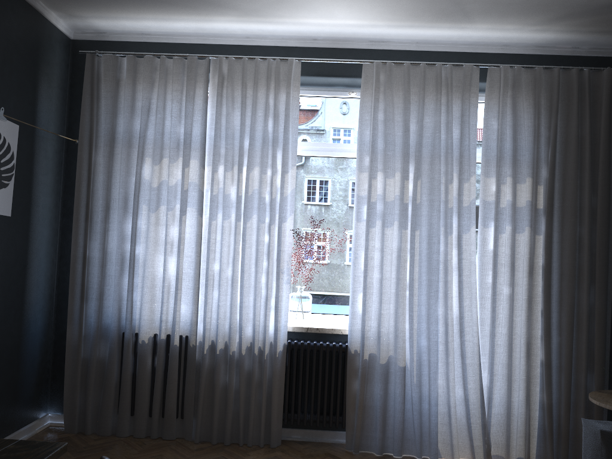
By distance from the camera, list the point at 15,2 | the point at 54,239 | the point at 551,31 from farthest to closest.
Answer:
the point at 54,239
the point at 551,31
the point at 15,2

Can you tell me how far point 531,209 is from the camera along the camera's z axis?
12.3 ft

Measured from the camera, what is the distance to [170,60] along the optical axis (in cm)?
392

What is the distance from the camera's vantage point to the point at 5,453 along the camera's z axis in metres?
1.58

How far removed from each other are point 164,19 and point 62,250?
73.8 inches

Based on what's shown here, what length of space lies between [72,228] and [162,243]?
0.76 meters

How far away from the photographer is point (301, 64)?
4.03 m

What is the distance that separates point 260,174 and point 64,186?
154 cm

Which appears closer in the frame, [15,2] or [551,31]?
[15,2]

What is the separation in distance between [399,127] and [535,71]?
1.04m

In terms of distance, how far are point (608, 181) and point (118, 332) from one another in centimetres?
364

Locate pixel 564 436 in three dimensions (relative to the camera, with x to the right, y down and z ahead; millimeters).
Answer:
(1775, 1364, 3640)

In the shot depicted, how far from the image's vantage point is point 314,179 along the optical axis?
420 centimetres

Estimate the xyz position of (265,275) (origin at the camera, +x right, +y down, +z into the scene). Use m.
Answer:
(-0.29, 0.27, 3.79)

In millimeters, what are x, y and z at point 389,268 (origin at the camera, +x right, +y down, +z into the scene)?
(592, 216, 3736)

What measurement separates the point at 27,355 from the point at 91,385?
478mm

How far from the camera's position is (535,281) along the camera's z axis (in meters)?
3.68

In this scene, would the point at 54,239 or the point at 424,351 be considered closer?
the point at 424,351

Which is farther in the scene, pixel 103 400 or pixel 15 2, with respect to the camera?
pixel 103 400

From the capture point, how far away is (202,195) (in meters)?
3.81

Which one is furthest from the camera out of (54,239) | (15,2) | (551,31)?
(54,239)

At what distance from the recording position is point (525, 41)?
387 cm

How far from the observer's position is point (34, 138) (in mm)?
3663
